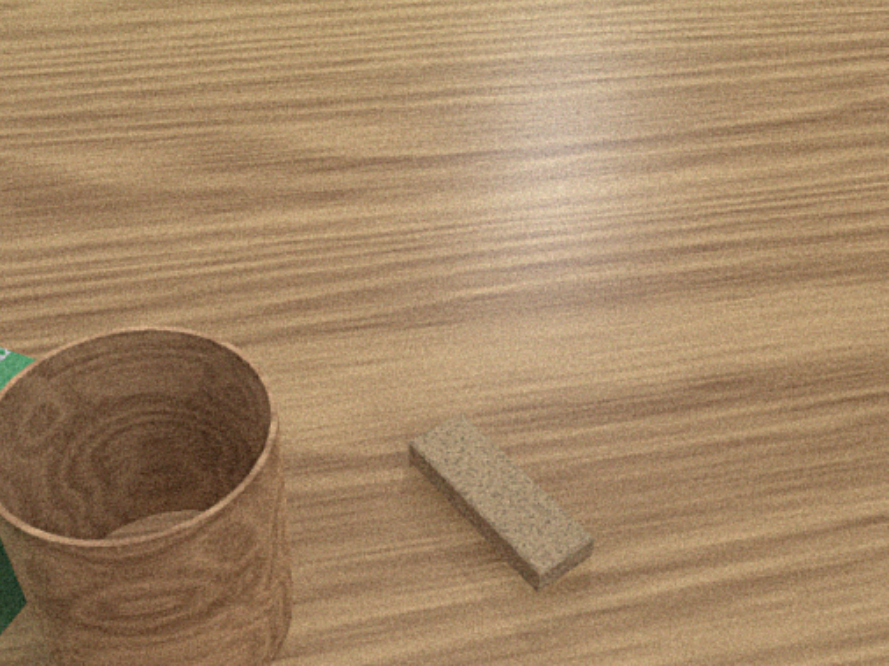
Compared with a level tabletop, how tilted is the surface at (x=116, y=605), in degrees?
90
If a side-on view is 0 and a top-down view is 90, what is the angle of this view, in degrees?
43
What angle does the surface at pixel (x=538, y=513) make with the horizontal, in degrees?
0
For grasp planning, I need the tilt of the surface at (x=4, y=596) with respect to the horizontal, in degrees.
90
